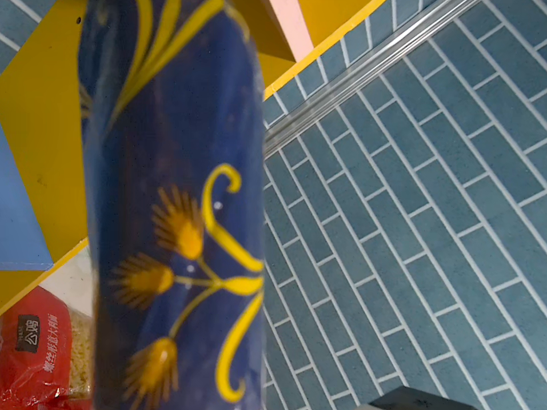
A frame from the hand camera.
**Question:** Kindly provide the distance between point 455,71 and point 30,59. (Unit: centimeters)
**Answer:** around 68.2 cm

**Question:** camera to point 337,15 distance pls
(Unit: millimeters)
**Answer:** around 287 mm

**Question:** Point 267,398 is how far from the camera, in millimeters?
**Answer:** around 741 mm

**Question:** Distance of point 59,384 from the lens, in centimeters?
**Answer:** around 36.3 cm

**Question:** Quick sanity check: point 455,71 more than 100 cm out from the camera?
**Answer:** no

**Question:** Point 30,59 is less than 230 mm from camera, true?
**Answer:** no

